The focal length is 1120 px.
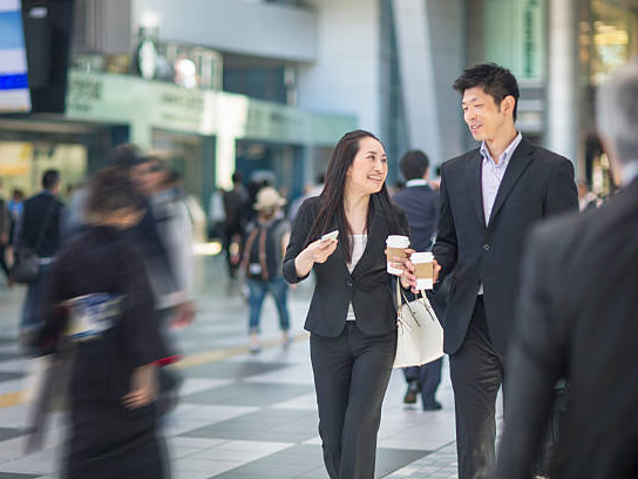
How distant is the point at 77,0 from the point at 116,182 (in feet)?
34.6

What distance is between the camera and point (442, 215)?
4.94m

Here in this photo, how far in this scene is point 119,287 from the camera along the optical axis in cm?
382

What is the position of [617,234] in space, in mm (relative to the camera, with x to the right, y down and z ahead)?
(583, -10, 2184)

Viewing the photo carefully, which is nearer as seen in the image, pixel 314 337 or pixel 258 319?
pixel 314 337

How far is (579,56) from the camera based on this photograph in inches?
1686

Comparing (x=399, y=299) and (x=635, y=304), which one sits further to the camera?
(x=399, y=299)

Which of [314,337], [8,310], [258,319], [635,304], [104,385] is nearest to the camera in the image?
[635,304]

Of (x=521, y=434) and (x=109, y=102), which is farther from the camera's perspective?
(x=109, y=102)

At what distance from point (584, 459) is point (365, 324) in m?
2.81

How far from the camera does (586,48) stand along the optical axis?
147 feet

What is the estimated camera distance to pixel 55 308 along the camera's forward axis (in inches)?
153

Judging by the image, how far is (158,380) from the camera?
402 cm

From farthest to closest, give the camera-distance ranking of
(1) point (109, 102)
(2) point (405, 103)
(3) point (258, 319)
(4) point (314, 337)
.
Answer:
(2) point (405, 103) > (1) point (109, 102) > (3) point (258, 319) > (4) point (314, 337)

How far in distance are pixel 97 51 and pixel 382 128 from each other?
23567 mm

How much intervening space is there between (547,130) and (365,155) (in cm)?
3816

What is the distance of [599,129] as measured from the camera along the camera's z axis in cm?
235

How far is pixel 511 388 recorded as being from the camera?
2.28 m

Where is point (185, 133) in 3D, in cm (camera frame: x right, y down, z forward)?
(-358, -285, 3003)

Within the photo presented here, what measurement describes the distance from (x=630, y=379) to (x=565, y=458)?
0.22 metres

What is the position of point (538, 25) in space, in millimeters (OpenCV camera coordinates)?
(8285, -8064, 42134)

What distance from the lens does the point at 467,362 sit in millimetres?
4719

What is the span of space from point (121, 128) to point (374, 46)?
1230cm
